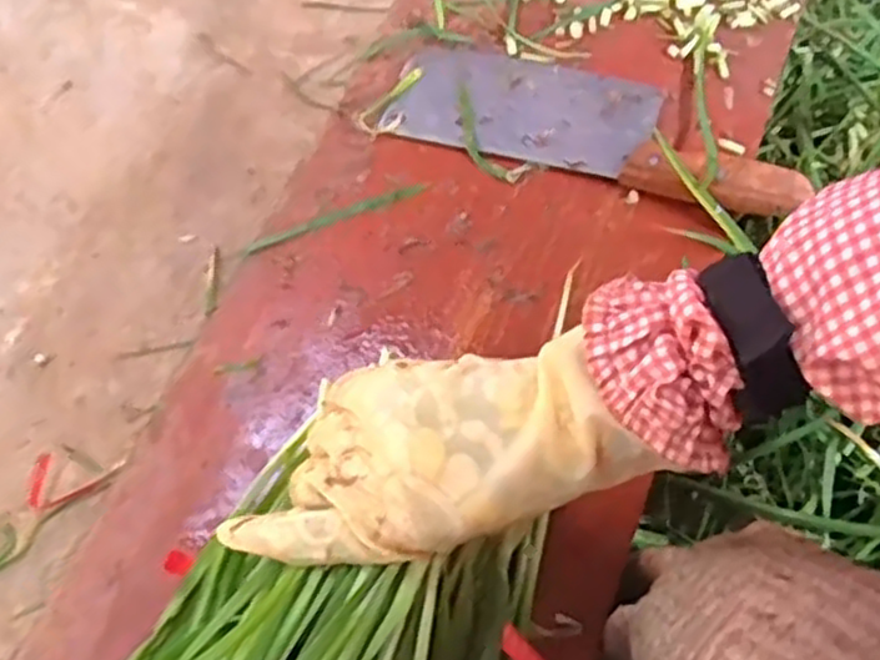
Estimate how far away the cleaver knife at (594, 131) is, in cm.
55.0
